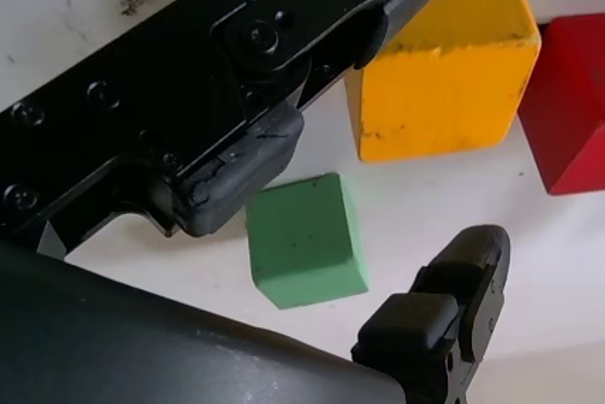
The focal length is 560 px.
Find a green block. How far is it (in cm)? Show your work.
Position in the image: (308, 262)
Endpoints: (291, 184), (315, 303)
Size in the image = √((315 - 291)² + (303 - 184)²) = 121 px
Real size ≈ 6.0 cm
Depth = focal length × real size / size in the image = 560 × 6.0 / 121 = 27.8 cm
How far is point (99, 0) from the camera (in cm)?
16.8
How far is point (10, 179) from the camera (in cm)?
7.1
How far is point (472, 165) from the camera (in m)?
0.288
